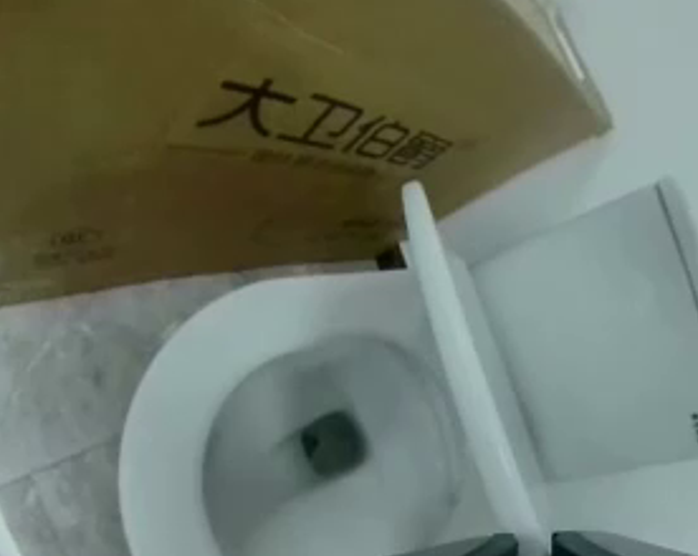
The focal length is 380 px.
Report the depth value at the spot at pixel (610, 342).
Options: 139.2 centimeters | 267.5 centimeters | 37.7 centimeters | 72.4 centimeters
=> 37.7 centimeters
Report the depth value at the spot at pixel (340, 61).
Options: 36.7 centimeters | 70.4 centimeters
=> 36.7 centimeters
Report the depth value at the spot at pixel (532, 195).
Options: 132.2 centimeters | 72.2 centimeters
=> 72.2 centimeters
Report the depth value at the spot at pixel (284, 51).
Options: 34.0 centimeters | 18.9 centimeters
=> 34.0 centimeters
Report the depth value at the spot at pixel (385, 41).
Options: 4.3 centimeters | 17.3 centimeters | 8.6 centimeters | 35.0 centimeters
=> 35.0 centimeters
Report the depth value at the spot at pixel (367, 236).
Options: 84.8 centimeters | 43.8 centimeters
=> 84.8 centimeters
